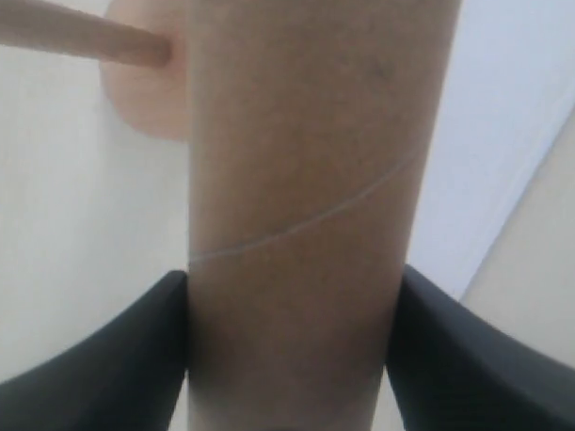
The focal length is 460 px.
- camera-to-pixel (18, 195) distance: 47.6 cm
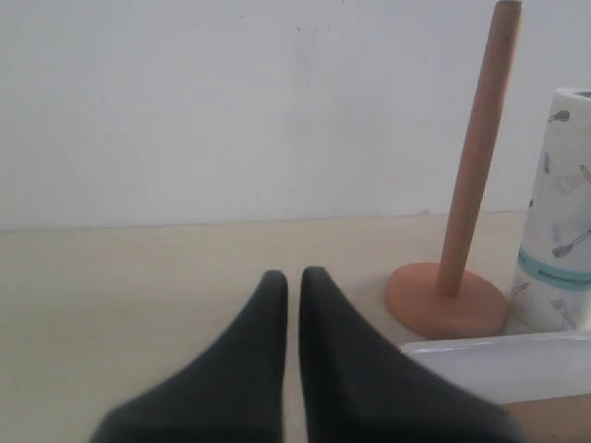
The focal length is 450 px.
- camera-to-pixel (445, 326) distance: 45.8 cm
